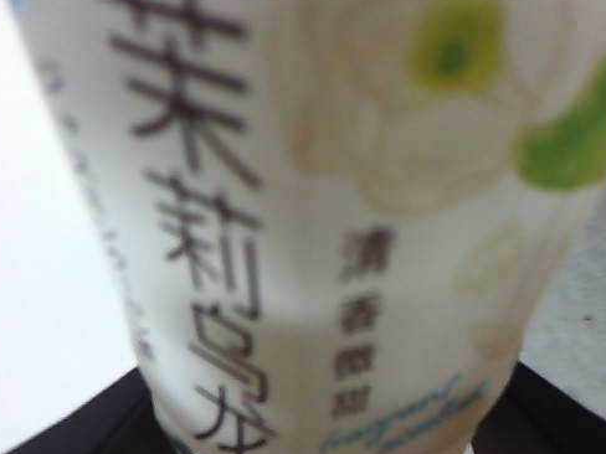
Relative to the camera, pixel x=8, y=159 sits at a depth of 48.2 centimetres.
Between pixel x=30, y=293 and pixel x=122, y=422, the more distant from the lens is pixel x=30, y=293.
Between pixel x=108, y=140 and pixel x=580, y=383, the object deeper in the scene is pixel x=580, y=383.
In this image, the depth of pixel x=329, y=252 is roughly 4.1 centimetres.
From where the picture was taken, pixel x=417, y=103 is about 3.8 centimetres away.
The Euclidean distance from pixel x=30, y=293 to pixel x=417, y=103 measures 57.3 centimetres.
